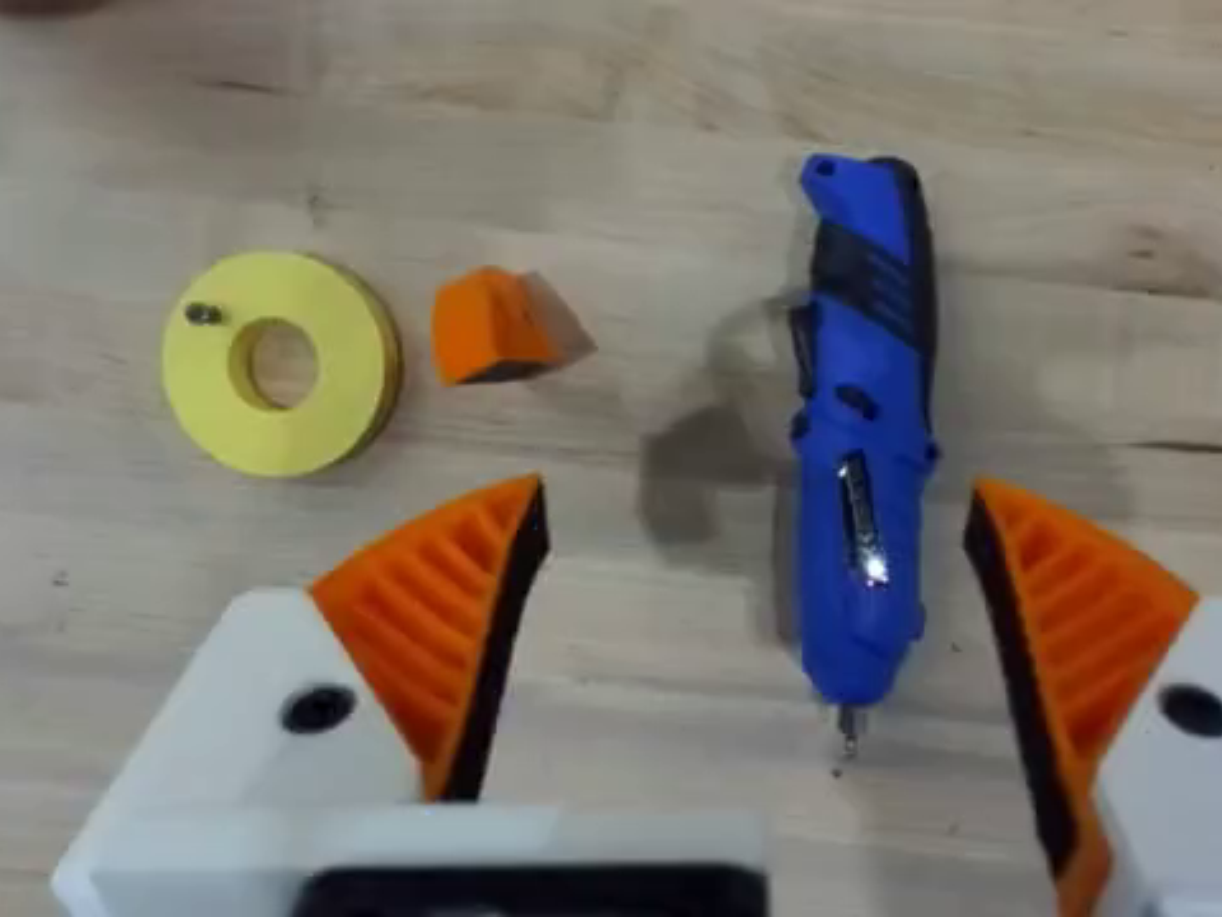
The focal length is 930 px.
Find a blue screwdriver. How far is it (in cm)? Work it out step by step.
Pixel: (861, 436)
Edges: (860, 158), (868, 703)
Size in the image = √((868 − 860)² + (703 − 158)²) = 545 px
True size ≈ 20.2 cm
Distance = focal length × true size ÷ size in the image = 930 × 20.2 ÷ 545 = 34.5 cm
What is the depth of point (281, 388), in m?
0.38
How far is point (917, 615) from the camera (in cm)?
35.1
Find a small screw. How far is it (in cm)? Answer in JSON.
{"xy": [207, 317], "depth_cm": 36.4}
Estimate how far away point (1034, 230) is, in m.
0.37
